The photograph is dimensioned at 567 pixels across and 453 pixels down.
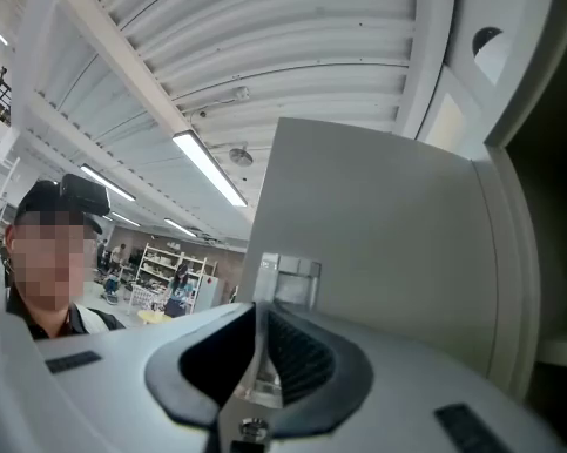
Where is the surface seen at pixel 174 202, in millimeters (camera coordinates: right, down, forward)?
(-2377, -521, 3459)

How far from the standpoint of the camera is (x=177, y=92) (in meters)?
1.121

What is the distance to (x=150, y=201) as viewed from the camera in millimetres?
3226

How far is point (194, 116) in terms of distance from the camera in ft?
4.521

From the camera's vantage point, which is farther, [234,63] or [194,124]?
[194,124]

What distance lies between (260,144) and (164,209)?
3170 millimetres

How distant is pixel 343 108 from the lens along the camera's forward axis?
1.167 m

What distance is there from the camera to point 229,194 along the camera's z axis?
1919 millimetres

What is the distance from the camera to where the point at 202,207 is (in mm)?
3437

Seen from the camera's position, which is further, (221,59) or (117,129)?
(117,129)

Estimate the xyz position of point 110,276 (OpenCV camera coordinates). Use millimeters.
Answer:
(-4903, 1494, 3703)

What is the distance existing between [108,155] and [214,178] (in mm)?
2210

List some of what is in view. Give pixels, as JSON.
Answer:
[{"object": "metal locker door", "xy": [369, 227]}]

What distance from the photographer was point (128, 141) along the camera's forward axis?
67.30 inches

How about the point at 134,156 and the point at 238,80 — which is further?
the point at 134,156

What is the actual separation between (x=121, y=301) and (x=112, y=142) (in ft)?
13.793

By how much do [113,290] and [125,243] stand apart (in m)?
1.506

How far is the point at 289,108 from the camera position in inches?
48.73
